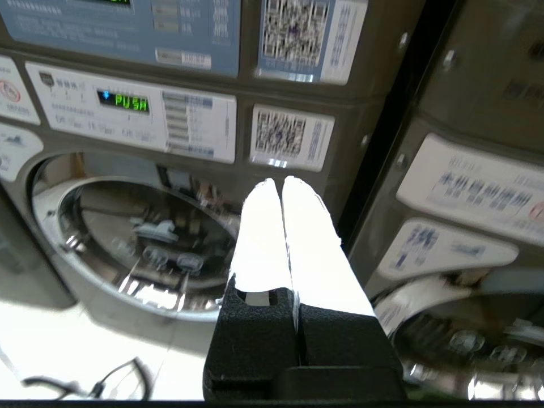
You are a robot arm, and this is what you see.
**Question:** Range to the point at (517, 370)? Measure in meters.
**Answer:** Looks like 0.764 m.

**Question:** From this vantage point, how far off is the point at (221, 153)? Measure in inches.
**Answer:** Its depth is about 20.2 in.

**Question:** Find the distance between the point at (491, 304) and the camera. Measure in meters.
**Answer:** The camera is 0.621 m from the point at (491, 304).

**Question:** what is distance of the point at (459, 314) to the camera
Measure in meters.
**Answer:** I'd say 0.663 m.

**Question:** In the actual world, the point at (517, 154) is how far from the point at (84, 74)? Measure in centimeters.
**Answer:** Estimated: 50.7 cm.

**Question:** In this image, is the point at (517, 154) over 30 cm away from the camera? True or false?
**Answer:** True.

